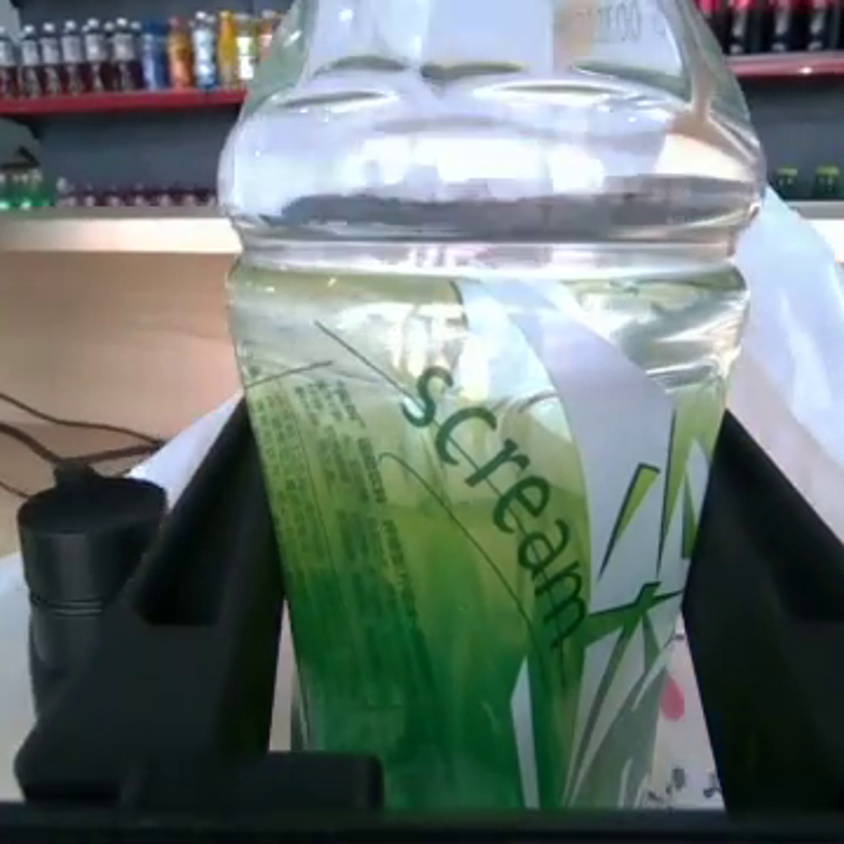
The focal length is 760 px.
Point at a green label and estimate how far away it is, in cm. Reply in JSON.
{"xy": [486, 458], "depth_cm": 8.0}
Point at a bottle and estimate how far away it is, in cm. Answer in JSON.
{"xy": [507, 294], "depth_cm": 7.7}
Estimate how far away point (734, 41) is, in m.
1.644
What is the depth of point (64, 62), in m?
1.943
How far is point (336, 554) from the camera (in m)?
0.089
